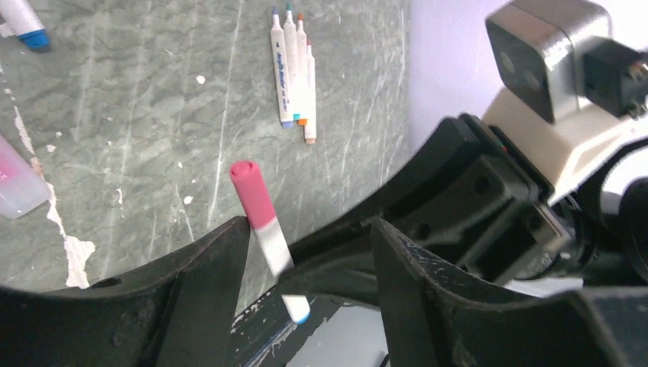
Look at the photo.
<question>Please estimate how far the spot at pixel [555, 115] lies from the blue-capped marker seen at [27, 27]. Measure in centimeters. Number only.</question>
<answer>24.5</answer>
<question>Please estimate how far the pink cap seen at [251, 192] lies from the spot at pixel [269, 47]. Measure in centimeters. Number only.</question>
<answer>22.4</answer>
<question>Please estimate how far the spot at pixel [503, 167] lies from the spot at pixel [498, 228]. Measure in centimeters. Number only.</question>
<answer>2.7</answer>
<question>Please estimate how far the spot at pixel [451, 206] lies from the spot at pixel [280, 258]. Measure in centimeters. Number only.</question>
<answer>8.4</answer>
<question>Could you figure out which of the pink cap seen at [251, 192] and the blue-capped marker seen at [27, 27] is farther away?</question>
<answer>blue-capped marker</answer>
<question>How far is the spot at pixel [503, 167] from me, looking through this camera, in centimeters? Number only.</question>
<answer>13.7</answer>
